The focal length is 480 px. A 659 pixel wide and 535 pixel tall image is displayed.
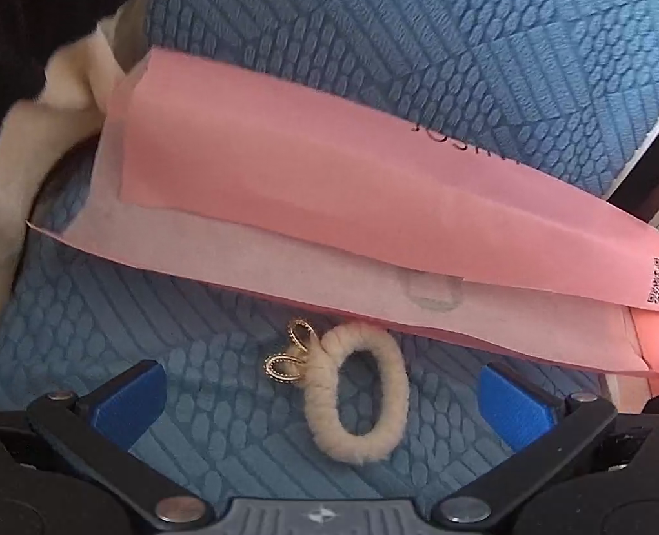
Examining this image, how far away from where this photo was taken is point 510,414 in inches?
4.62

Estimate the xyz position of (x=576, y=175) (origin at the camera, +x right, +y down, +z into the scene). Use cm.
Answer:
(19.3, -7.2, 33.4)

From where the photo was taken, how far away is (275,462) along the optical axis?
0.214 metres

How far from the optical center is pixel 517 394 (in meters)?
0.115

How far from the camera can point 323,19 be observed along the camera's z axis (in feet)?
0.929

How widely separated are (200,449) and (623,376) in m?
0.307

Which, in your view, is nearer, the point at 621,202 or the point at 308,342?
the point at 308,342

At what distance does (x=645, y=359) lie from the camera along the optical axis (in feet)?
1.065

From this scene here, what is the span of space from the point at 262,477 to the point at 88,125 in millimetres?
234

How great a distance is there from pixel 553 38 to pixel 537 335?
19.7 cm

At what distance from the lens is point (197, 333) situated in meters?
0.237

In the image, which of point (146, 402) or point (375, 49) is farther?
point (375, 49)

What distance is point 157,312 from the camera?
23.7 cm

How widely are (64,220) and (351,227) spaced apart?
0.557 feet

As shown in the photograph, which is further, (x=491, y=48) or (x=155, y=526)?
(x=491, y=48)

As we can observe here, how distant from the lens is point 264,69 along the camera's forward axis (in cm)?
30.7

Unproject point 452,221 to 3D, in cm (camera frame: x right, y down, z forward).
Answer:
(7.4, -2.8, 27.8)
